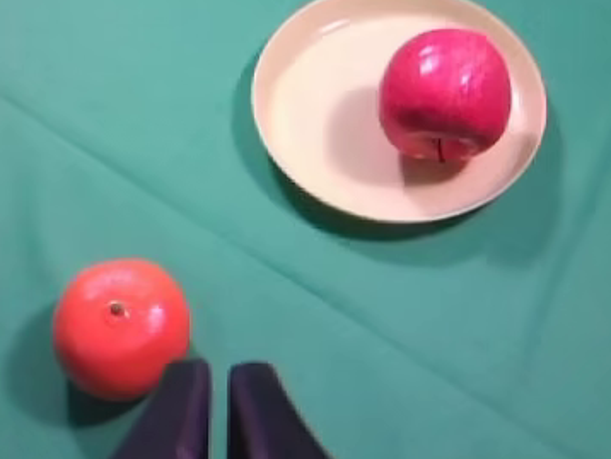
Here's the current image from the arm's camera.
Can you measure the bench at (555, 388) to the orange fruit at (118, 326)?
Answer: 9.2 in.
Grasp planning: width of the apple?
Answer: 2.7 in.
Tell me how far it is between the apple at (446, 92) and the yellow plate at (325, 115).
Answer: 4.2 in.
